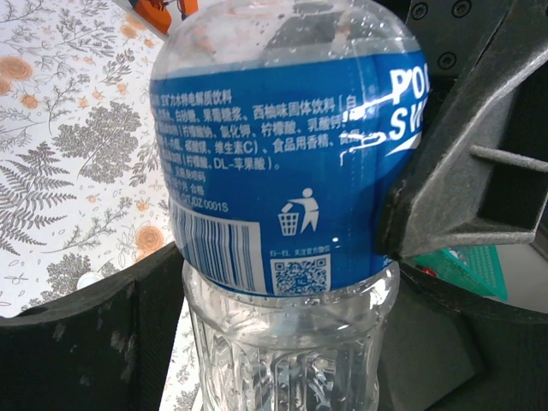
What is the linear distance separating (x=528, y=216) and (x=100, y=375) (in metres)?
0.13

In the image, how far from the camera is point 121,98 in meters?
0.55

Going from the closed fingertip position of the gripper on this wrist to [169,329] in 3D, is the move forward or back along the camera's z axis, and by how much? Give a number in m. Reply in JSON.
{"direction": "back", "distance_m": 0.025}

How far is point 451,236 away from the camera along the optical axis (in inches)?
3.10

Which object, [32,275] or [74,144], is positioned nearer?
[32,275]

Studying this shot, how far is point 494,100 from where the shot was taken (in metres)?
0.07

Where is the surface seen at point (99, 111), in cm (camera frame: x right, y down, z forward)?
(-26.5, -14.6, 51.5)

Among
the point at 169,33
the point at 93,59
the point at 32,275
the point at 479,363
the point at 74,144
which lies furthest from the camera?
the point at 169,33

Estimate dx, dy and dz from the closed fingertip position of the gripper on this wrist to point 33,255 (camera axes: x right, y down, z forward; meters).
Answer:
(-0.278, 0.039, 0.239)

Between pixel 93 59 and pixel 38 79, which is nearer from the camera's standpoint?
pixel 38 79

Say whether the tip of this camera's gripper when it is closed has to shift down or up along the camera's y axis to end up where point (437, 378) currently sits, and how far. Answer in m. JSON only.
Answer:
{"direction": "down", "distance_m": 0.021}

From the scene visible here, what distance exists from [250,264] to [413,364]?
0.05m

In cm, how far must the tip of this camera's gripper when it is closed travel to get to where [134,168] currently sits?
42.4

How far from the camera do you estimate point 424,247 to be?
71mm

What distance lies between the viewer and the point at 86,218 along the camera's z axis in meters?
0.44

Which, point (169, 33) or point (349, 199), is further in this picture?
point (169, 33)

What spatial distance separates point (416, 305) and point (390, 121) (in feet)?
0.16

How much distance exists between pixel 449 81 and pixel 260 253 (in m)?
0.11

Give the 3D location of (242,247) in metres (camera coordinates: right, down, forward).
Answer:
(-0.007, 0.010, 0.078)

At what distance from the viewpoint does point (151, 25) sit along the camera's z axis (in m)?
0.66

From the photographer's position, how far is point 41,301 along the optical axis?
1.226ft

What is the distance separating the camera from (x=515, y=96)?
93mm

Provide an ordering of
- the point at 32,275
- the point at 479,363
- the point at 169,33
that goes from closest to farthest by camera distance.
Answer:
the point at 479,363
the point at 32,275
the point at 169,33

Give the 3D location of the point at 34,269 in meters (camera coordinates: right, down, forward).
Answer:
(-0.272, 0.073, 0.383)

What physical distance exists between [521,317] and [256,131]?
2.53 inches

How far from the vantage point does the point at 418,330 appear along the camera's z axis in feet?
0.28

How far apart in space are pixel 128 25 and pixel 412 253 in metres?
0.72
